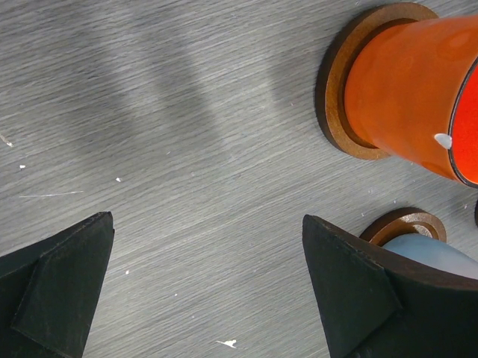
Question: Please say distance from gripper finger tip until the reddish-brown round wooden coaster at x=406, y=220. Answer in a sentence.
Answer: The distance separating the reddish-brown round wooden coaster at x=406, y=220 from the fingertips is 22.5 cm.

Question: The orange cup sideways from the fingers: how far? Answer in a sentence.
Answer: Laterally, the orange cup lies away from the gripper tips by 11.0 cm right.

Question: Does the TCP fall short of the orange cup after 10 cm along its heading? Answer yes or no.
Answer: No

